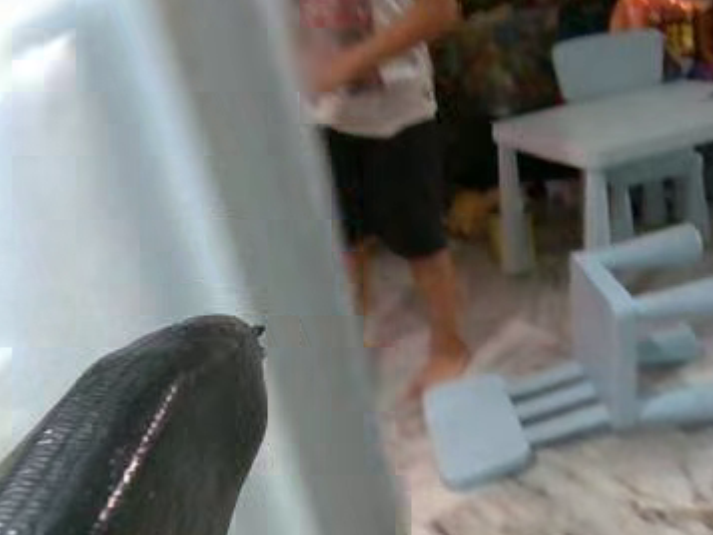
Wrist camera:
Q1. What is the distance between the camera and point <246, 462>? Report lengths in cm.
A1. 9.2 centimeters.

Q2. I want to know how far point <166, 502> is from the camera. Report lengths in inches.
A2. 2.8 inches.

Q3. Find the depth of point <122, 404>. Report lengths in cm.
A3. 7.3 centimeters.

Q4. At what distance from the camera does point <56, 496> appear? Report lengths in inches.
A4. 2.5 inches.

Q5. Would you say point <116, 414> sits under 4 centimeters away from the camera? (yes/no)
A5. No.

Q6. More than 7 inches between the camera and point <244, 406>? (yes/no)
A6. No.

